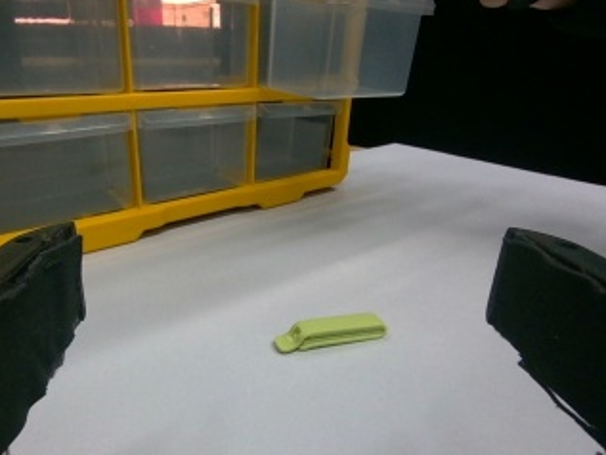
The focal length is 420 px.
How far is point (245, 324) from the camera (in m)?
0.25
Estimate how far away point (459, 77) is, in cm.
90.4
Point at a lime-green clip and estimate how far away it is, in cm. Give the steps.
Position in the image: (318, 333)
Opposite edges: (277, 339), (380, 323)
Size in pixels = sqrt((380 - 277)**2 + (339 - 323)**2) = 104 px
Physical size ~ 6.1 cm
Distance from the camera = focal length * physical size / size in pixels = 420 * 6.1 / 104 = 24.6 cm
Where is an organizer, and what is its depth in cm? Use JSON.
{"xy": [123, 115], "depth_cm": 31.8}
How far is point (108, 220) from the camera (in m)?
0.33
